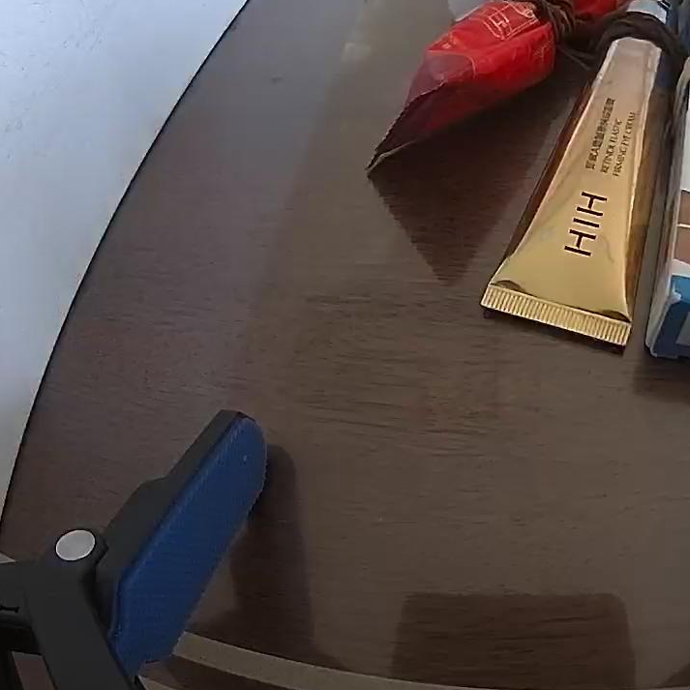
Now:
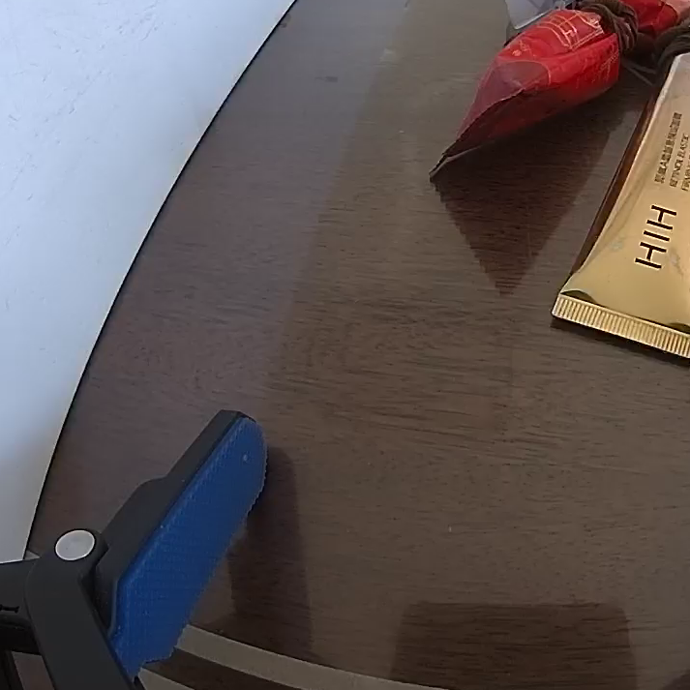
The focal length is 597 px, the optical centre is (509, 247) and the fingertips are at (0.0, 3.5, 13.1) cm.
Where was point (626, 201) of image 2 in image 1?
[557, 190]
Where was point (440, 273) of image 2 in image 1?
[375, 267]
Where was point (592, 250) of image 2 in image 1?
[522, 239]
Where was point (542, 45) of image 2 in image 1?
[472, 37]
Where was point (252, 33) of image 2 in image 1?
[201, 38]
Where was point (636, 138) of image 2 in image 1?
[570, 126]
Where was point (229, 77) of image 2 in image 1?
[179, 83]
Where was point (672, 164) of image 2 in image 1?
[603, 149]
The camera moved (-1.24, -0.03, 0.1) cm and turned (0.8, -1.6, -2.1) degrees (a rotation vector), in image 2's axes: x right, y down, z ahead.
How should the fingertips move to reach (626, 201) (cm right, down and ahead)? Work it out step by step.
Match in image 1: (557, 190)
Lens distortion: small
With the camera's turn undone = (557, 190) rotated by (-0.8, 1.6, 2.1) degrees = (576, 200)
Disparity in x = 576 - 626 = -50 px
Pixels from centre = 576 - 509 = 67 px
Depth = (focal length * move right - pixels from centre * move ahead) / disparity = (597 * (-1.24) - 67 * 0.1) / (-50) = (-740.28 - 6.7) / (-50) = -746.98 / (-50) = 14.9 cm
Right of the camera = (x - centre x) * depth / focal length = (626 - 509) * 14.9 / 597 = 2.9 cm
Down from the camera = (y - centre y) * depth / focal length = (201 - 247) * 14.9 / 597 = -1.1 cm
Offset = (right, down, depth) - fingertips = (2.9, -1.1, 14.9) - (0.0, 3.5, 13.1) = (2.9, -4.6, 1.8) cm
Between the fingers? no
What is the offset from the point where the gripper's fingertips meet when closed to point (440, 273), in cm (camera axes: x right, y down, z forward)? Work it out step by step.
Match in image 1: (375, 267)
Lens distortion: small
With the camera's turn undone = (375, 267) rotated by (-0.8, 1.6, 2.1) degrees = (392, 271)
Disparity in x = 392 - 440 = -48 px
Pixels from centre = 392 - 509 = -117 px
Depth = (focal length * move right - pixels from centre * move ahead) / disparity = (597 * (-1.24) - (-117) * 0.1) / (-48) = (-740.28 - (-11.7)) / (-48) = -728.58 / (-48) = 15.2 cm
Right of the camera = (x - centre x) * depth / focal length = (440 - 509) * 15.2 / 597 = -1.8 cm
Down from the camera = (y - centre y) * depth / focal length = (273 - 247) * 15.2 / 597 = 0.7 cm
Offset = (right, down, depth) - fingertips = (-1.8, 0.7, 15.2) - (0.0, 3.5, 13.1) = (-1.8, -2.8, 2.1) cm
Between the fingers? no
